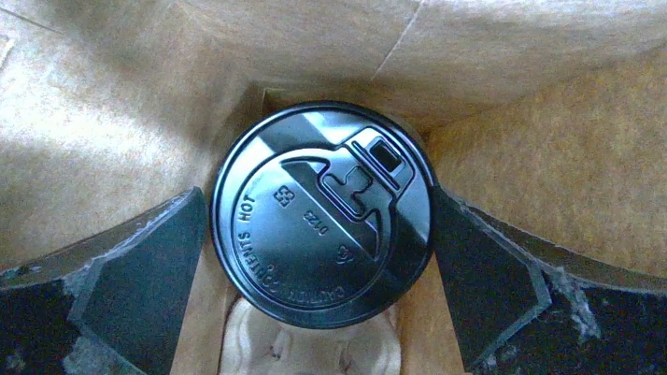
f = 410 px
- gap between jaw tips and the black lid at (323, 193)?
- 0.5 inches
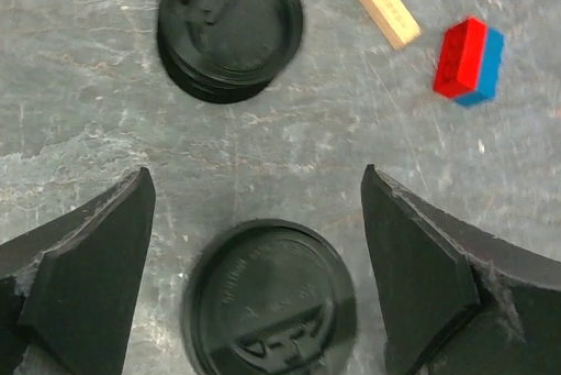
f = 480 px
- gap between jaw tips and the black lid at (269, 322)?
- 4.0 inches
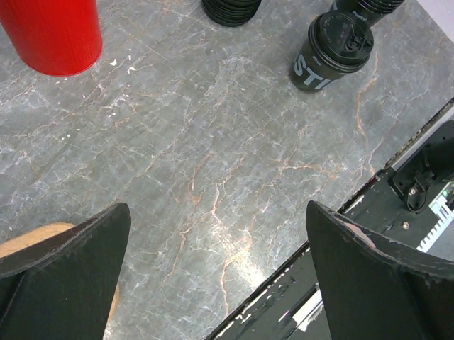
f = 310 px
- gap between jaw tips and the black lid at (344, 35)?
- 13.9 inches
